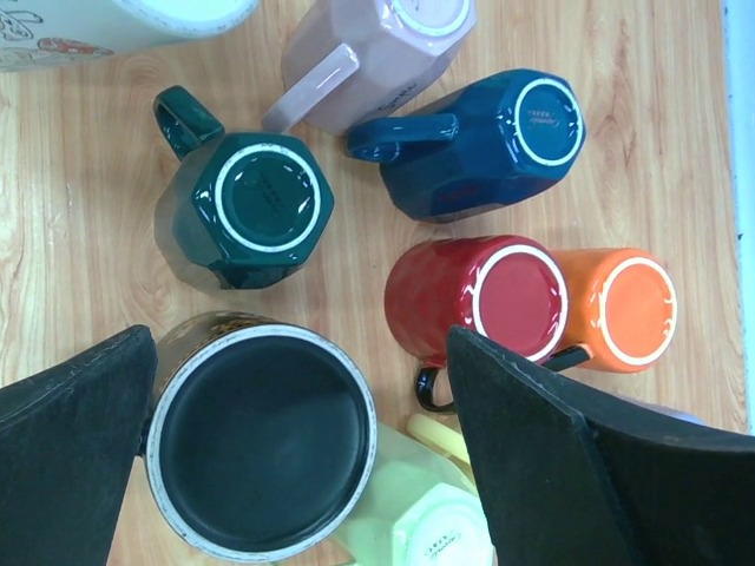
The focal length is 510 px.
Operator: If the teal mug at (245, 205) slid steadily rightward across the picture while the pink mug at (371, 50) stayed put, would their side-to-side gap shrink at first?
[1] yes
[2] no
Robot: [1]
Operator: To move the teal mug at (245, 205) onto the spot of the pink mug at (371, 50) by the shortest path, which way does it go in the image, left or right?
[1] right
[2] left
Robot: [1]
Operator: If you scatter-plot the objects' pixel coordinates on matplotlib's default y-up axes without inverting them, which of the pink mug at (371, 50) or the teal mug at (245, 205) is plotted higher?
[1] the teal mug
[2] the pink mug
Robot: [1]
